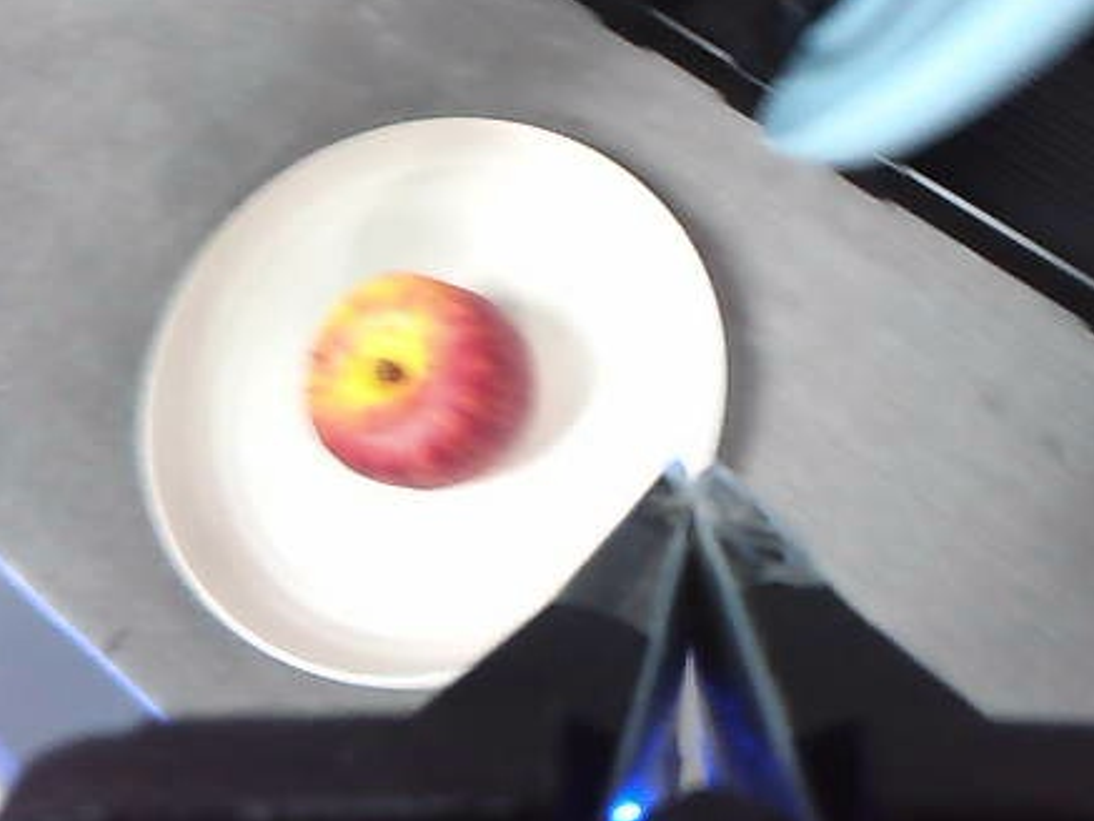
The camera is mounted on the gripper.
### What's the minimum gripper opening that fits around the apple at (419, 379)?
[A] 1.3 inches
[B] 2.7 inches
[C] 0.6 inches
B

